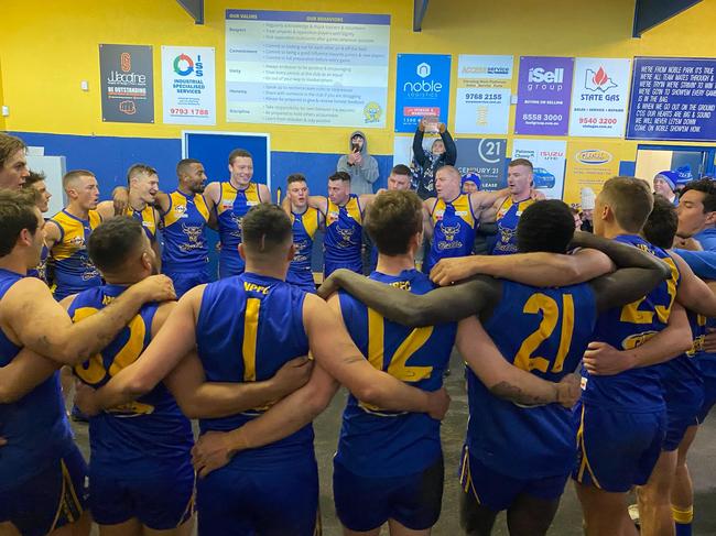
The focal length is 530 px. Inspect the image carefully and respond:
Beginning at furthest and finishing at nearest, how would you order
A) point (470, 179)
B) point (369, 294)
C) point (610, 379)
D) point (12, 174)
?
point (470, 179)
point (12, 174)
point (610, 379)
point (369, 294)

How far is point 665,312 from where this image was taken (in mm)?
2191

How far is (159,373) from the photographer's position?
1.64 meters

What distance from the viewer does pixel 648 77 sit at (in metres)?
7.11

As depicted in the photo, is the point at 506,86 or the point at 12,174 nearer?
the point at 12,174

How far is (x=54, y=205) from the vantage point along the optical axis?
6.67 meters

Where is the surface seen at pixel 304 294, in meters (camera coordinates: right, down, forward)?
(-0.18, 0.09, 1.76)

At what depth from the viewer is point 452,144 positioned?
679 centimetres

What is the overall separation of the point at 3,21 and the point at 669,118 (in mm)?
9192

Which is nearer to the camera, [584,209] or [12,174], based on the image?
[12,174]

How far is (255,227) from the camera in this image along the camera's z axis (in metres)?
1.73

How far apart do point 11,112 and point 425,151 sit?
5.80 m

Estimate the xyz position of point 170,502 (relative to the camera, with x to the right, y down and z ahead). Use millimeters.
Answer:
(-658, 823, 1849)

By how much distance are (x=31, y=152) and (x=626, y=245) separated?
774cm

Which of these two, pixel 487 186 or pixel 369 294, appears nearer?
pixel 369 294

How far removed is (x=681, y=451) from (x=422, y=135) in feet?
16.8

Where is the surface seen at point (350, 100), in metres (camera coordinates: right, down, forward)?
(-0.10, -2.28, 7.19)

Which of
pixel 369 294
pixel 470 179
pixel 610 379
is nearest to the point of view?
pixel 369 294

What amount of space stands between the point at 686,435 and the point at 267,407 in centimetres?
220

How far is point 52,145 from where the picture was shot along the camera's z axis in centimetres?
736

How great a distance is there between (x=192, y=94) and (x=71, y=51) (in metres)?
1.76

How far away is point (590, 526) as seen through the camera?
2.23 m

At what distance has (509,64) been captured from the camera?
7098 mm
